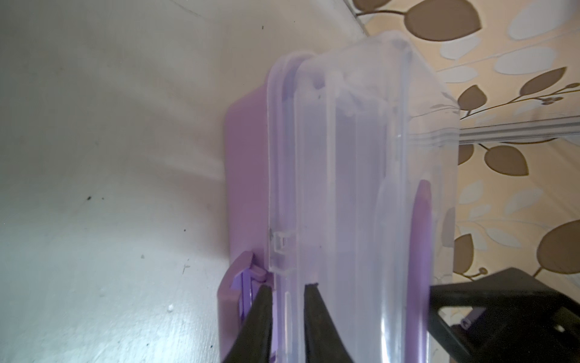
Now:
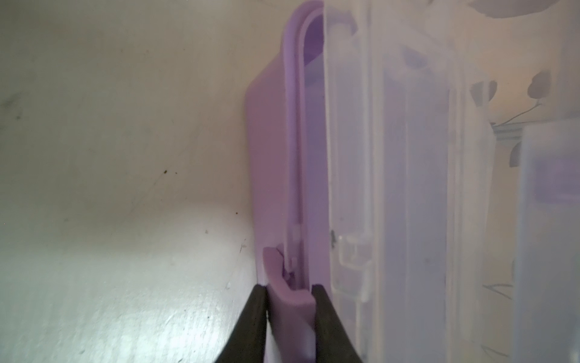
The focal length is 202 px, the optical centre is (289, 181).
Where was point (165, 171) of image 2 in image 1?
[89, 198]
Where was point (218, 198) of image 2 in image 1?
[155, 221]
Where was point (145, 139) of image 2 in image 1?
[61, 165]
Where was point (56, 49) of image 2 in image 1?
out of view
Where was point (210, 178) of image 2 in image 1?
[145, 201]
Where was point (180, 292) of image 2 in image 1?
[112, 324]
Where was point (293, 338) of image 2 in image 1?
moved
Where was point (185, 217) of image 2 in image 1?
[116, 244]
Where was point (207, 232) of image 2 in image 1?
[143, 257]
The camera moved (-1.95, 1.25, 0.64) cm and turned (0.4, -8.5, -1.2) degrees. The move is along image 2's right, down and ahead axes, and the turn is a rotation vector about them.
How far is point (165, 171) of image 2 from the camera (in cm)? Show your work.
Match in image 1: (89, 198)
Lens distortion: small
With the camera's turn undone = (89, 198) rotated by (-0.4, 8.5, 1.2) degrees = (141, 194)
Parallax in x = 141 - 165 = -24 px
Pixels from centre = 141 - 289 = -148 px
Depth = (focal length * move right - pixels from centre * move ahead) / parallax = (202 * (-1.95) - (-148) * 0.64) / (-24) = (-393.9 - (-94.72)) / (-24) = -299.18 / (-24) = 12.5 cm
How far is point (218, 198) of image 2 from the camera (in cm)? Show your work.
Match in image 1: (155, 221)
Lens distortion: small
With the camera's turn undone = (155, 221) rotated by (-0.4, 8.5, 1.2) degrees = (194, 217)
Parallax in x = 194 - 218 = -24 px
Pixels from centre = 194 - 289 = -95 px
Depth = (focal length * move right - pixels from centre * move ahead) / parallax = (202 * (-1.95) - (-95) * 0.64) / (-24) = (-393.9 - (-60.8)) / (-24) = -333.1 / (-24) = 13.9 cm
